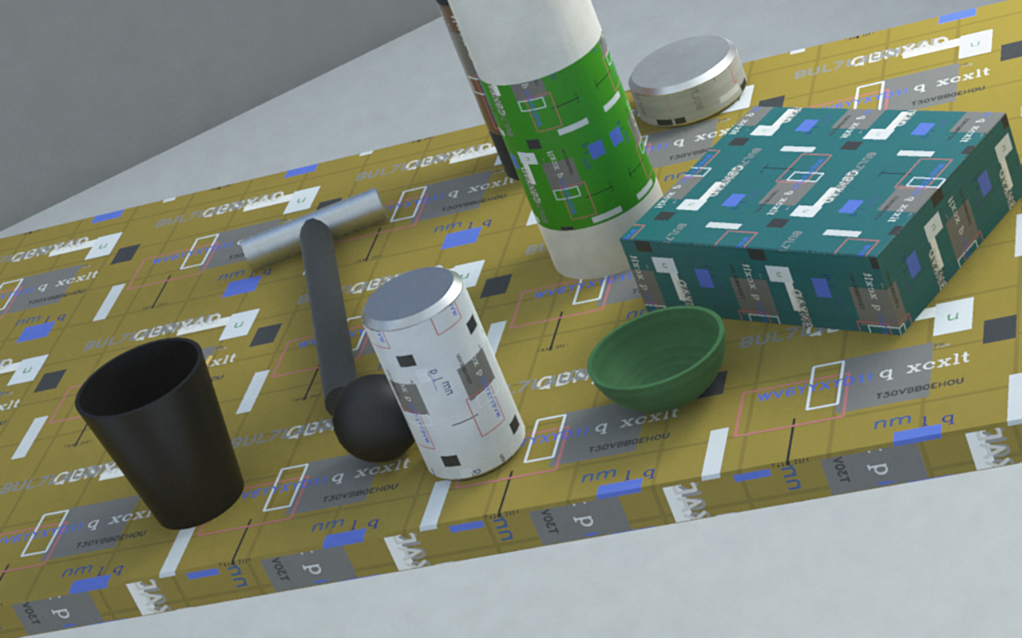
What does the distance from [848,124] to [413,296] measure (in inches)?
12.98

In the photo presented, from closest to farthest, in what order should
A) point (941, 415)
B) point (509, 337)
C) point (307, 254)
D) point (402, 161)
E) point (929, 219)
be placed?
1. point (941, 415)
2. point (929, 219)
3. point (509, 337)
4. point (307, 254)
5. point (402, 161)

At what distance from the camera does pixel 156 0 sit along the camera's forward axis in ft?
13.377

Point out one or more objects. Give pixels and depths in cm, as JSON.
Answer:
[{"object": "ball", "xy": [371, 420], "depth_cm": 159.4}, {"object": "can", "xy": [687, 81], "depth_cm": 186.9}]

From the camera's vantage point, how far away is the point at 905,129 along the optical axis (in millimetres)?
1634

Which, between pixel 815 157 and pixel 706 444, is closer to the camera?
pixel 706 444

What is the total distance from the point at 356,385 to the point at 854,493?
118.4 centimetres

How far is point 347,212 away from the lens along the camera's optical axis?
1917 mm

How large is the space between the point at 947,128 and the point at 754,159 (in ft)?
0.432

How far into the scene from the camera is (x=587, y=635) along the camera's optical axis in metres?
2.642

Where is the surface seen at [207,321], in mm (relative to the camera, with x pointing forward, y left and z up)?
(1893, 226, -2)

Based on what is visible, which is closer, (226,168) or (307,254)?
(307,254)

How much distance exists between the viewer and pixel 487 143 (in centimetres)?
198.7

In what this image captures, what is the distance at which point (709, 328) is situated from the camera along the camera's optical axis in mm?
1579

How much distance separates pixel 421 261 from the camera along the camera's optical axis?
1.853m

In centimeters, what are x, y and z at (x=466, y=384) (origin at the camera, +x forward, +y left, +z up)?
(154.1, 2.7, -4.0)

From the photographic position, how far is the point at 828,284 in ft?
5.093

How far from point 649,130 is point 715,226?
0.303 metres
